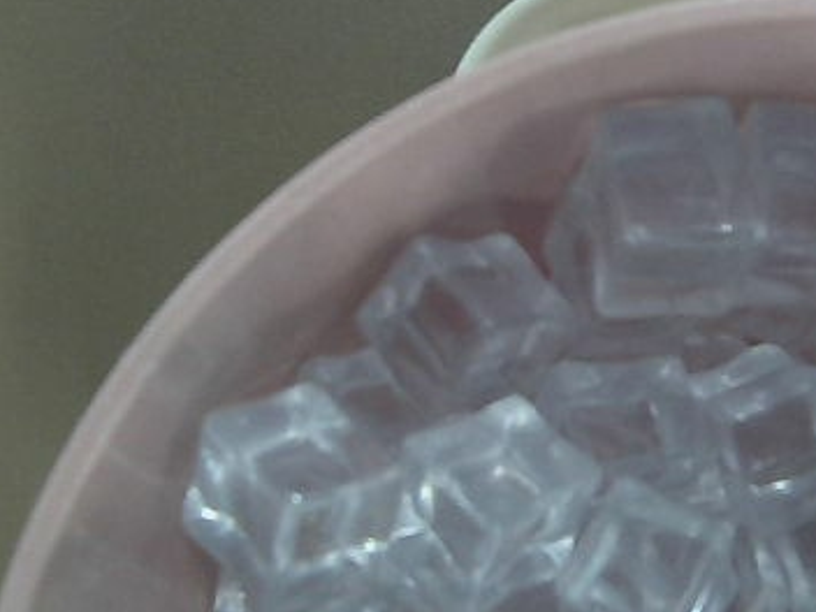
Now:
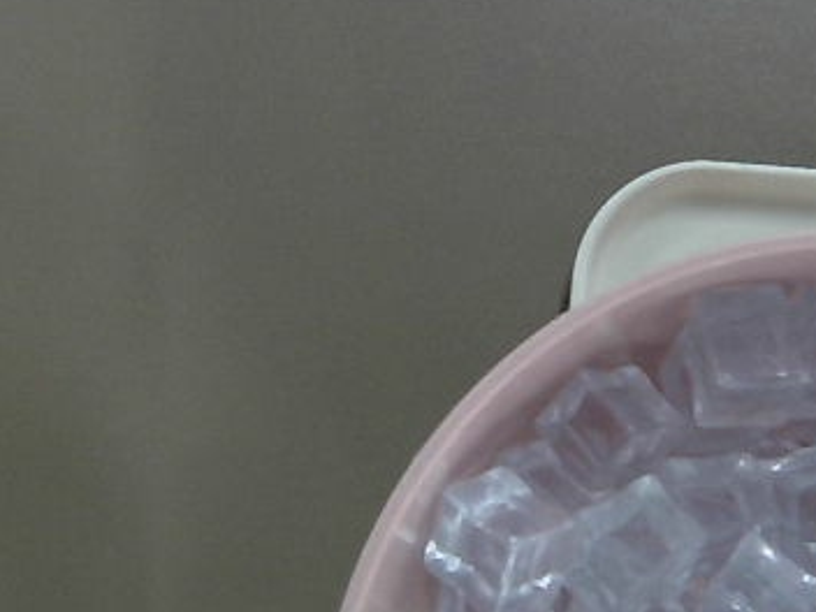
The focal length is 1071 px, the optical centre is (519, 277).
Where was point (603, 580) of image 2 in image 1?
[448, 548]
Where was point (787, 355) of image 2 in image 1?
[731, 208]
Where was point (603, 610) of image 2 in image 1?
[447, 591]
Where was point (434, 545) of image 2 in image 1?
[199, 497]
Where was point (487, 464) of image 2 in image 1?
[286, 379]
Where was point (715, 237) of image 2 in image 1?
hidden
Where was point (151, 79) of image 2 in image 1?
out of view
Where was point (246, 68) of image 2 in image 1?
out of view
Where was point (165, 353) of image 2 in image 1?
out of view
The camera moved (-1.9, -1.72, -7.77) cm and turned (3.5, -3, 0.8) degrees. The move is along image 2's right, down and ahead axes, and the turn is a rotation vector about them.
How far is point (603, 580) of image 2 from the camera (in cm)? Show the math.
In image 1: (448, 548)
Lens distortion: small
Without the rotation = (448, 548) rotated by (-3.5, 3, -0.8) degrees = (508, 619)
Disparity in x = 508 − 603 = -95 px
Pixels from centre = 508 − 519 = -11 px
Depth = (focal length × move right − pixels from centre × move ahead) ÷ disparity = (1071 × (-1.9) − (-11) × (-7.77)) ÷ (-95) = (-2034.9 − 85.47) ÷ (-95) = -2120.37 ÷ (-95) = 22.3 cm
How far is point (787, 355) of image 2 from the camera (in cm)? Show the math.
In image 1: (731, 208)
Lens distortion: small
Without the rotation = (731, 208) rotated by (-3.5, 3, -0.8) degrees = (789, 270)
Disparity in y = 270 − 355 = -85 px
Pixels from centre = 270 − 277 = -7 px
Depth = (focal length × move down − pixels from centre × move ahead) ÷ disparity = (1071 × (-1.72) − (-7) × (-7.77)) ÷ (-85) = (-1842.12 − 54.39) ÷ (-85) = -1896.51 ÷ (-85) = 22.3 cm
